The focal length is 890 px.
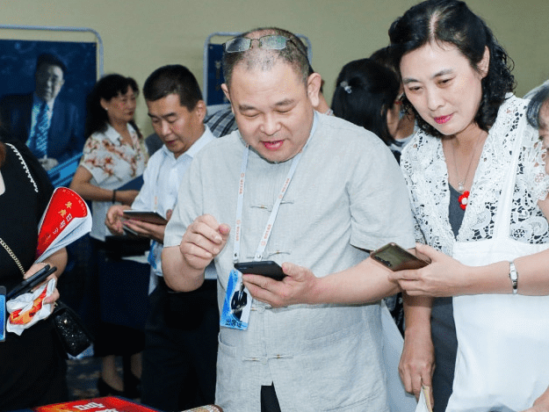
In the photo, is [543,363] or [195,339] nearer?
[543,363]

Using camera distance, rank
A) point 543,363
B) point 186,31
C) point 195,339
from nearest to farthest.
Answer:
point 543,363 → point 195,339 → point 186,31

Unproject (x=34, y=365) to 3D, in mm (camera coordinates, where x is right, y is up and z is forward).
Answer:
(-592, -395, 2193)

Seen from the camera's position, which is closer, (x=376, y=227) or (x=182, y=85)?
(x=376, y=227)

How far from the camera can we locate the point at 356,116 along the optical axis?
3036 millimetres

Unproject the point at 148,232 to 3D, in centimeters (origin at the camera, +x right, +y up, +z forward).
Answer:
(-48, -10, 336)

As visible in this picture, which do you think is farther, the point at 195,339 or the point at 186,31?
the point at 186,31

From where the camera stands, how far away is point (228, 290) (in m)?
1.95

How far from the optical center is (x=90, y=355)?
5842 mm

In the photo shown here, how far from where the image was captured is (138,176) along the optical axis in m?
5.70

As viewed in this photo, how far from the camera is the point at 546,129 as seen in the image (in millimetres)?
1624

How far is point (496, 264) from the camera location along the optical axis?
6.16 ft

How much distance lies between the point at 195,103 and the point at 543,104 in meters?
2.36

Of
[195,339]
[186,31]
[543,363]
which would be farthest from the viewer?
[186,31]

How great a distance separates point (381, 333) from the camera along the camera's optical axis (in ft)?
7.18

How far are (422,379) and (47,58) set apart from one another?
4.51m

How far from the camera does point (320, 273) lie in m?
1.98

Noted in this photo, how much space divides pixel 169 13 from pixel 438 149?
4.56 m

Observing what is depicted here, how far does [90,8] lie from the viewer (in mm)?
6122

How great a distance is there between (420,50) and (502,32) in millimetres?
6154

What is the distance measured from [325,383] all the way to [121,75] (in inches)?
176

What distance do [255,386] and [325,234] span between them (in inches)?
14.7

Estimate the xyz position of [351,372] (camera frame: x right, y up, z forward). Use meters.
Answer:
(0.18, -0.38, 2.00)
